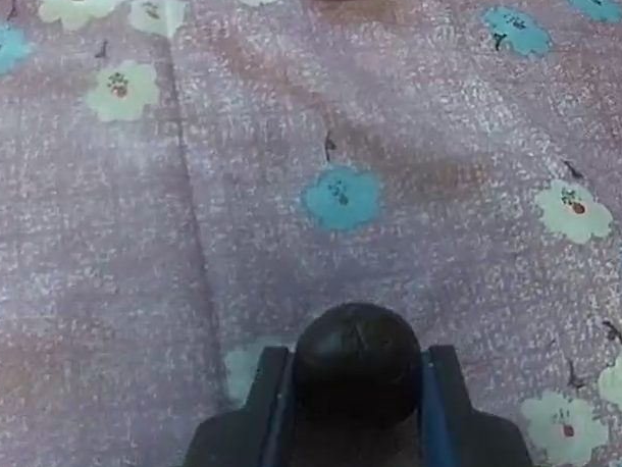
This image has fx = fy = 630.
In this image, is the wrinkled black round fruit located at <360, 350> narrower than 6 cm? yes
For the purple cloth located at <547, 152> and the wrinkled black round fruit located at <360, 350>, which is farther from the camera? purple cloth
